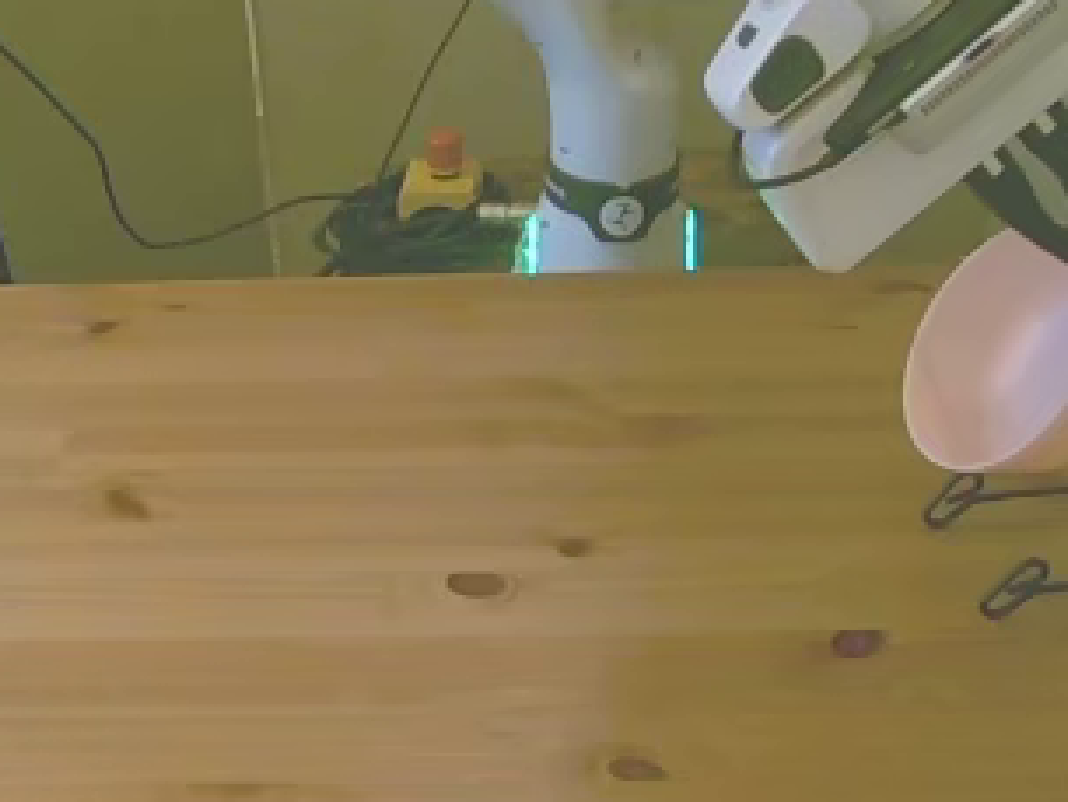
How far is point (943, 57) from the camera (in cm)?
58.4
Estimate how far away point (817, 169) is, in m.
0.602
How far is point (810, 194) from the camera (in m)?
0.603
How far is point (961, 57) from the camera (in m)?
0.584
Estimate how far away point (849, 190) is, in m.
0.603
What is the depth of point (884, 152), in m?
0.597
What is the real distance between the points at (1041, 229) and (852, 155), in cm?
9.7
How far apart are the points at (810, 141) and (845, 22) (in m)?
0.057
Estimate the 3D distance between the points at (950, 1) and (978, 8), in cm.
2.2
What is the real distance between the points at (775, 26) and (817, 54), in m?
0.022
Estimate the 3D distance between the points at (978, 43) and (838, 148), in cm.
7.0
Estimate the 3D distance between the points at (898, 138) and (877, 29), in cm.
5.8
